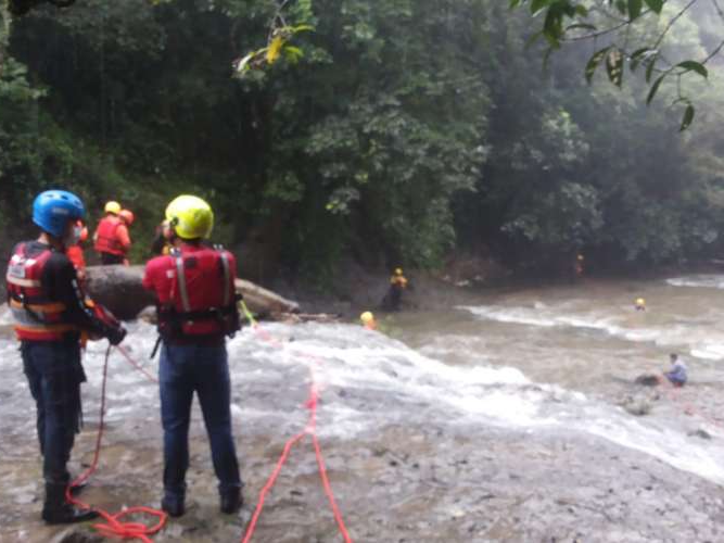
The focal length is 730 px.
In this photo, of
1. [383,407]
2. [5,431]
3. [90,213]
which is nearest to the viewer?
[5,431]

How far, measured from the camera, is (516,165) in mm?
23894

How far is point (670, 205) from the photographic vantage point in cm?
2793

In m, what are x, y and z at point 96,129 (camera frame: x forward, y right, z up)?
(15.81, -5.74, 3.06)

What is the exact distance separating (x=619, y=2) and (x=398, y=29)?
543 inches

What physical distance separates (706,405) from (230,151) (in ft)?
39.7

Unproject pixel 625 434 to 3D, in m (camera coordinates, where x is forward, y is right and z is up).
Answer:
(7.34, 2.64, -1.63)

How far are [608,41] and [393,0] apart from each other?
12759 millimetres

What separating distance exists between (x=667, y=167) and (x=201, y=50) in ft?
63.6

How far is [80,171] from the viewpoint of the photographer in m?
14.5

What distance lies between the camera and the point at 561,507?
445 cm

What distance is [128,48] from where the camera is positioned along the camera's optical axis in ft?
47.7

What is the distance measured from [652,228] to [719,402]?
17.3 meters

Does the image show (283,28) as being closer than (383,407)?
Yes

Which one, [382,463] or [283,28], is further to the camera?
[382,463]

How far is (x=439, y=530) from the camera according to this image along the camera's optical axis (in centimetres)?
405

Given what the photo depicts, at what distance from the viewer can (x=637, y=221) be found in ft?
89.1

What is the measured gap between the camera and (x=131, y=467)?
15.4 ft

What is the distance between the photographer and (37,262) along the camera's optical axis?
359 centimetres

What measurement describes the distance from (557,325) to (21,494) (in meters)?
15.1

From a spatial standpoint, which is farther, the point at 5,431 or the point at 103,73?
the point at 103,73

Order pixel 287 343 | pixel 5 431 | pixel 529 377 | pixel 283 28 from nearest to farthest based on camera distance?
1. pixel 283 28
2. pixel 5 431
3. pixel 287 343
4. pixel 529 377

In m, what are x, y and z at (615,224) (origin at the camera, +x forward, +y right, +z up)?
(27.60, 9.55, 1.78)
